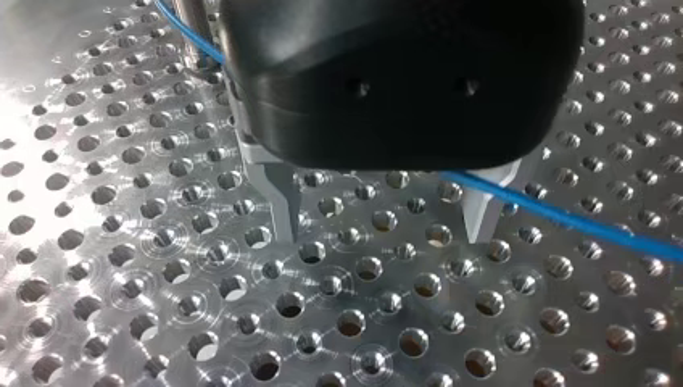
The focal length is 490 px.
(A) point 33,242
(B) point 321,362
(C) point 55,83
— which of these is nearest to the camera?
(B) point 321,362

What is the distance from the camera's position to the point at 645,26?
0.795ft

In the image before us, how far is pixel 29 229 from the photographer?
0.567ft

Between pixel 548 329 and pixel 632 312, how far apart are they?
2.8 cm

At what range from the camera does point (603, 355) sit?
149mm

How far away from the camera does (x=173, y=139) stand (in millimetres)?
197

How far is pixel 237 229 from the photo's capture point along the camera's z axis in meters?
0.173

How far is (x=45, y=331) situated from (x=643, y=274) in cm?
19.3

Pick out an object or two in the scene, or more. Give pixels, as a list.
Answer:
- cable (566, 218)

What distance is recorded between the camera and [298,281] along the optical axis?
0.162 m

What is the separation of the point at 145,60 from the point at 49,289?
0.114 m

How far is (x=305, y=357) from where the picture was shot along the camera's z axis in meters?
0.148

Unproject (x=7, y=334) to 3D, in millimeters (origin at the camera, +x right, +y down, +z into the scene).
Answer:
(-105, 39, 151)

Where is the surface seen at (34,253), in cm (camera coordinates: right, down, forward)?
(-10.6, 1.5, 16.7)

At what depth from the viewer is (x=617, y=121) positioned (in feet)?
0.682

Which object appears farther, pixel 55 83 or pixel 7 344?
pixel 55 83

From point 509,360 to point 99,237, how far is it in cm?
14.1

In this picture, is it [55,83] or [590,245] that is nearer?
[590,245]
